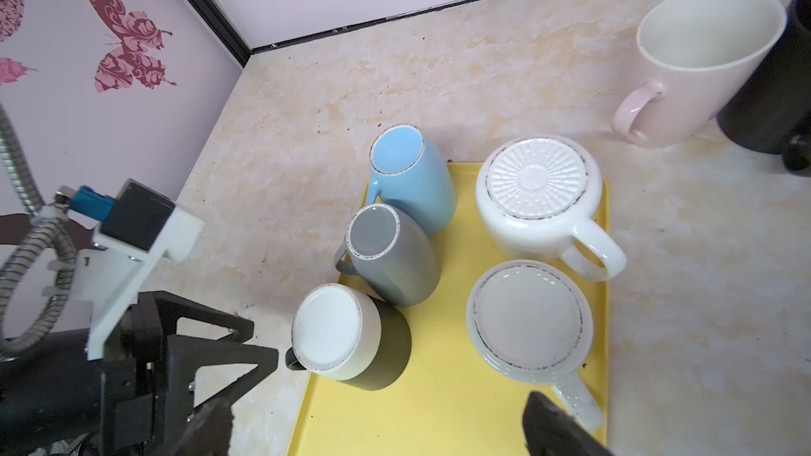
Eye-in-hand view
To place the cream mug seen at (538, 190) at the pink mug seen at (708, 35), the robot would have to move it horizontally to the right in the image.
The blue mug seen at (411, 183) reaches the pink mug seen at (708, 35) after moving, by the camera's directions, 248mm to the right, 111mm up and 30mm back.
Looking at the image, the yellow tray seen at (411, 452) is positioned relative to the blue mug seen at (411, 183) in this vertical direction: down.
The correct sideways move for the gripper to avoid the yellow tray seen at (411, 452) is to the left.
